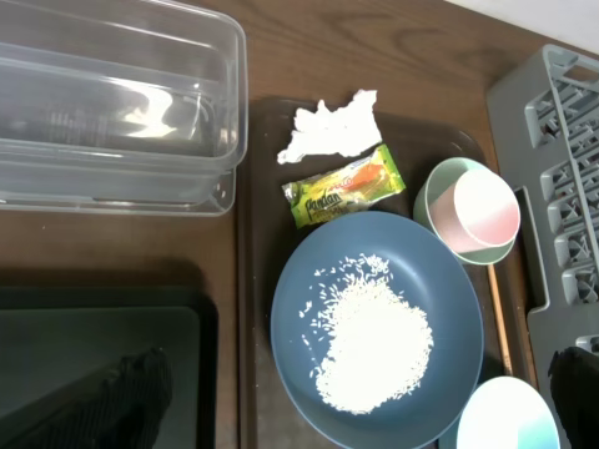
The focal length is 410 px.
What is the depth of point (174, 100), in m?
0.381
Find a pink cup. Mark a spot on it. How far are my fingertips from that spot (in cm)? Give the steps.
Where the fingertips would meet: at (357, 368), depth ~ 9.5 cm
Pink cup: at (476, 216), depth ~ 38.3 cm
Forward = object depth - fingertip depth = 38.3 - 9.5 = 28.8 cm
Right of the fingertips ~ 10.9 cm
Down from the fingertips ~ -4.2 cm
Distance = sqrt(forward**2 + right**2 + down**2) = sqrt(28.8**2 + 10.9**2 + (-4.2)**2) = 31.1 cm
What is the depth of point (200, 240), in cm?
35.3
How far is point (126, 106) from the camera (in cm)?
36.2
